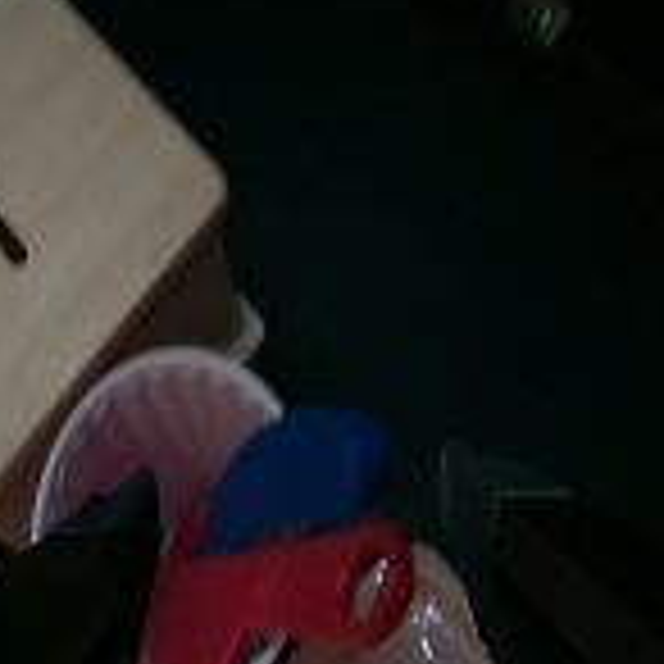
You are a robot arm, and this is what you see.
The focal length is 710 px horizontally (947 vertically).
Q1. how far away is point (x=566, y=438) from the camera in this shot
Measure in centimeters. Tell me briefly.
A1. The distance between the lens and point (x=566, y=438) is 34.9cm.

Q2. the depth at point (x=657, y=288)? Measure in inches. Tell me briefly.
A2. Along the camera's viewing axis, point (x=657, y=288) is 14.7in out.

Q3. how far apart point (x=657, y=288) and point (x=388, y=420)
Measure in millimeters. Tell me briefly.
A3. Point (x=657, y=288) and point (x=388, y=420) sit about 143mm from each other.

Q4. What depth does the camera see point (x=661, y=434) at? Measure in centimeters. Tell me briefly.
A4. The depth of point (x=661, y=434) is 34.7cm.

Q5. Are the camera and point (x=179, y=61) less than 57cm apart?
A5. Yes

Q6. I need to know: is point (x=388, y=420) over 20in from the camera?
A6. No

